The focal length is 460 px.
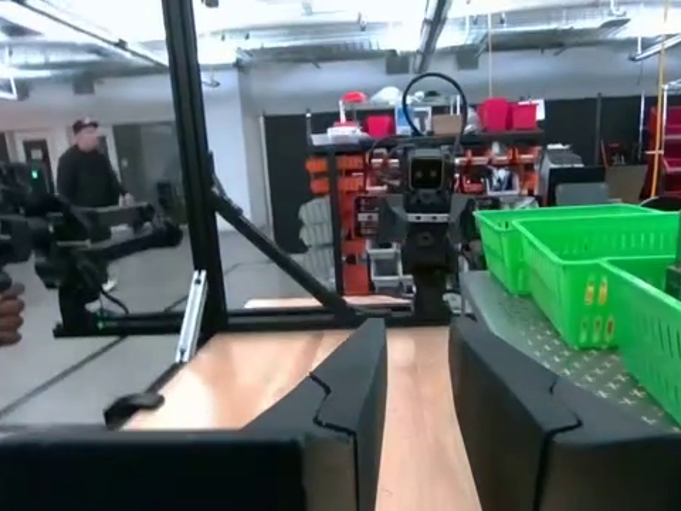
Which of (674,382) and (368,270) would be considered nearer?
(674,382)

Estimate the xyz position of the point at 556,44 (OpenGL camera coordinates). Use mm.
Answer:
(1877, 1826, -3849)

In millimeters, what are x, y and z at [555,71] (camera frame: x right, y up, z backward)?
(1879, 1605, -3883)

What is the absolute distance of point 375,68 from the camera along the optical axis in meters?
4.127

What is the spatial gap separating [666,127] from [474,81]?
1584 millimetres

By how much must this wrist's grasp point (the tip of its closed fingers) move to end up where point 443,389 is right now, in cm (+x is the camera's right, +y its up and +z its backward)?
(10.3, -13.8, -42.2)

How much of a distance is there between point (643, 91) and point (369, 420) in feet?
15.603

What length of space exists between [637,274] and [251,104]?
438.3cm

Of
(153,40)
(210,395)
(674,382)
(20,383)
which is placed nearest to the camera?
(674,382)

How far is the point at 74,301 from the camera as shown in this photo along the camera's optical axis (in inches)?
30.44

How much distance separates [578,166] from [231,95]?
3.226 metres

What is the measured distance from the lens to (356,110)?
10.936 ft

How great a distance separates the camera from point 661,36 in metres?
3.709

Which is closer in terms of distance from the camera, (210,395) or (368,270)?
(210,395)

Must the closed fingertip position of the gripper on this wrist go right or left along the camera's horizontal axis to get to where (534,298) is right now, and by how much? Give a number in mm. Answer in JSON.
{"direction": "right", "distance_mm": 131}

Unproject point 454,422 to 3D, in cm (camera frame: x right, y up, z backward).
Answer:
(11.8, -17.2, -46.5)

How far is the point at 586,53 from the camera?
382.9 centimetres

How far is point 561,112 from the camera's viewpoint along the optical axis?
3.755 m

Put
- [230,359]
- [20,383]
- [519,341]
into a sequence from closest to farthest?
1. [519,341]
2. [230,359]
3. [20,383]

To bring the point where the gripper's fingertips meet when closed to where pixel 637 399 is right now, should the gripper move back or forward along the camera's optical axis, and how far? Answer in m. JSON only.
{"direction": "forward", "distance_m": 0.089}

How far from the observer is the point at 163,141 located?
4356 millimetres

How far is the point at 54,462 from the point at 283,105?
4.437m

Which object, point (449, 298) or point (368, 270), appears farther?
point (368, 270)

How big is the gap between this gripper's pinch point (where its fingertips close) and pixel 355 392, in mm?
42

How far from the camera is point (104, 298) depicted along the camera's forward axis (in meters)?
0.847

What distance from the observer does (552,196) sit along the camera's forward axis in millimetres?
2102

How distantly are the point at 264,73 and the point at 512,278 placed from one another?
431.2 centimetres
